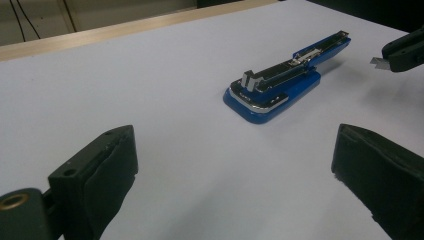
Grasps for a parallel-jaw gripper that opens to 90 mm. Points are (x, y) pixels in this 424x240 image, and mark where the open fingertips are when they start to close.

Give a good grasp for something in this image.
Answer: [[275, 61], [326, 99]]

